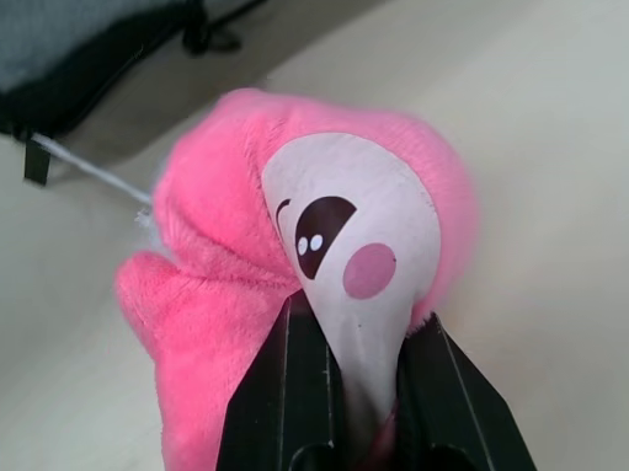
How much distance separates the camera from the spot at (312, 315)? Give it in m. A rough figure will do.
0.08 m.
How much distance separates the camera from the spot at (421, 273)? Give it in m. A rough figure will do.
0.07 m.
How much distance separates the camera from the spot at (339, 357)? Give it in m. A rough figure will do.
0.07 m.
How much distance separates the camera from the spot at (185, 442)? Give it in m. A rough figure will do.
0.08 m.
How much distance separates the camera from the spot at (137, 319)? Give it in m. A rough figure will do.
0.10 m.
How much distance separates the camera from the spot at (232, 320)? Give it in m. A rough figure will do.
0.09 m.
